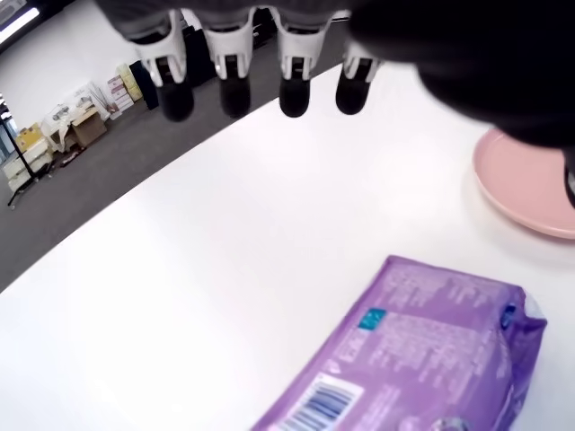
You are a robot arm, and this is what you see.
> I'm trying to figure out if pixel (490, 206) or the pack near (431, 351) is closer to the camera. Which?
the pack near (431, 351)
> For this image, is the camera closer to pixel (307, 344) or not, when compared with pixel (22, 394)? (yes/no)
yes
> From where the camera stands, is pixel (481, 391) or pixel (465, 285) closer?
pixel (481, 391)
